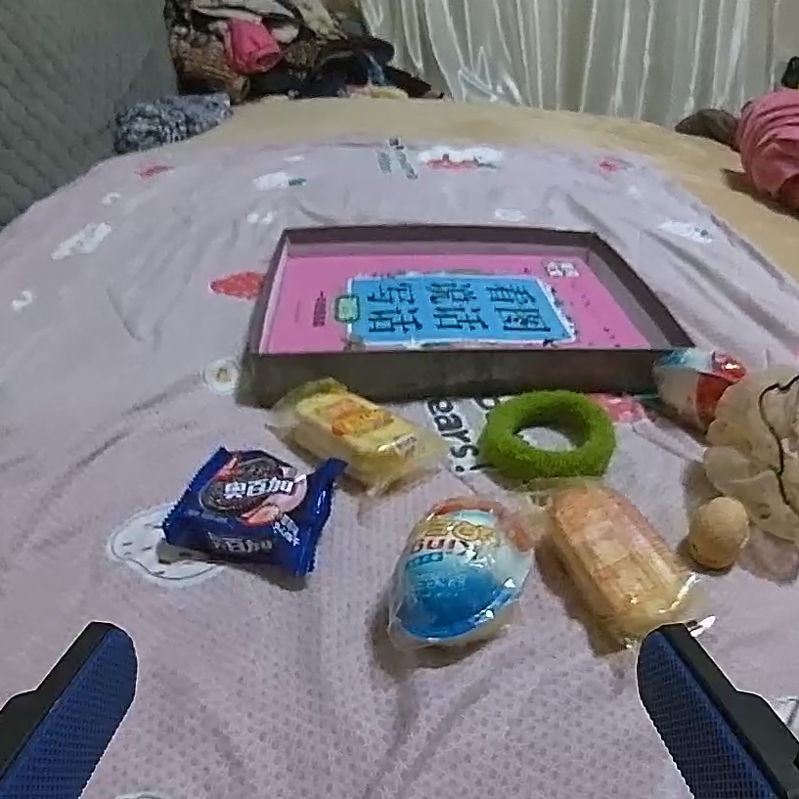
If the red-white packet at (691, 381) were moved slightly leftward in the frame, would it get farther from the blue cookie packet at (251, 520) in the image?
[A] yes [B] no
[B] no

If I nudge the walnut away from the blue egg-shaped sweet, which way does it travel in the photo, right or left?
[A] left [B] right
[B] right

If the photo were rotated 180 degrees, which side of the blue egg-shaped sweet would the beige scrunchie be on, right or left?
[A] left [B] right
[A] left

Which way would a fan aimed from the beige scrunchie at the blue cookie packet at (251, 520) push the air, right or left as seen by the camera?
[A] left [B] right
[A] left

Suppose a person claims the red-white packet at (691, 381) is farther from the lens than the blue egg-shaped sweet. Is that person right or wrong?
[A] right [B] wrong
[A] right

